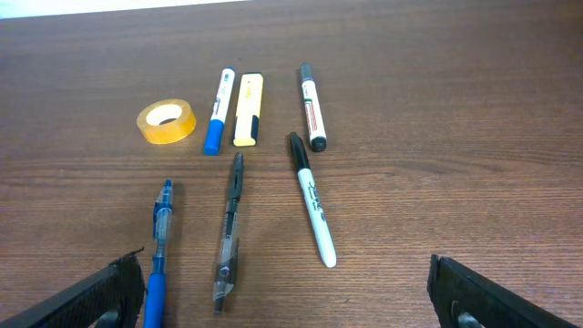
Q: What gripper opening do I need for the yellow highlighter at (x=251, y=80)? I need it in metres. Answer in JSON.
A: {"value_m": 0.025}
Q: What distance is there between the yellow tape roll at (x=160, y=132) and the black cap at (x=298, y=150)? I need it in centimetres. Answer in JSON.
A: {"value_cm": 14.3}
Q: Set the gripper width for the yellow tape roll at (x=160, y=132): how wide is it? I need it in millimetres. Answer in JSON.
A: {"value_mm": 54}
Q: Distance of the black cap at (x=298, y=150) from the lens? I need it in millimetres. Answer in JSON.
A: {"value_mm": 280}
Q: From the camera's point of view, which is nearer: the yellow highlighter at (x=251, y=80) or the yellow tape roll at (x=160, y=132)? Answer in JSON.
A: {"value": "yellow tape roll"}
